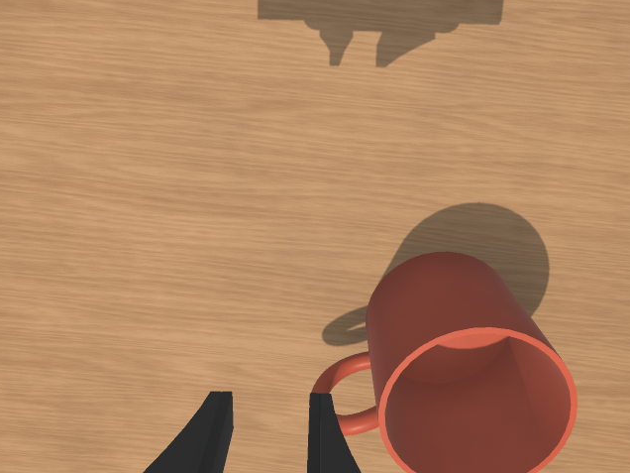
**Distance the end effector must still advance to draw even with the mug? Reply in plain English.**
About 7.7 in along the axis.

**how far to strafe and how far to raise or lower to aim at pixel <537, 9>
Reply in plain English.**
Shift 4.7 in to the right and 3.9 in up.

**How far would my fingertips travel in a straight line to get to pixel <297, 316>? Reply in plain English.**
8.3 in away.

